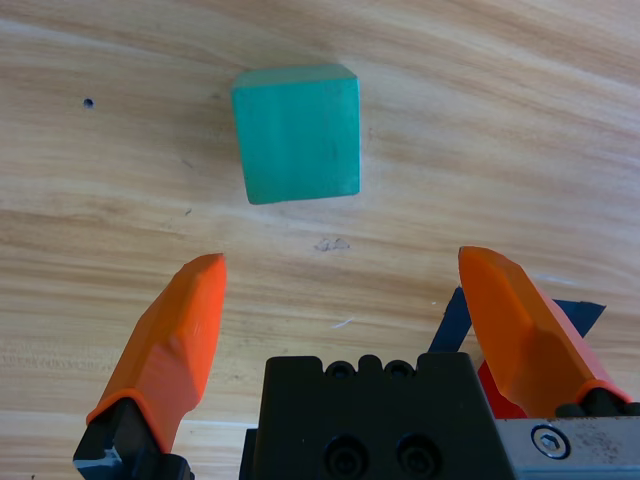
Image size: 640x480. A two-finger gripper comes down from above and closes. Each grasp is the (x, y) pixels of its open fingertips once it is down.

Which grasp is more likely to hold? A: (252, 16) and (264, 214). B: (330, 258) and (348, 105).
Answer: A

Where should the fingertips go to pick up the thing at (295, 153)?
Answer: [[216, 132], [373, 117]]

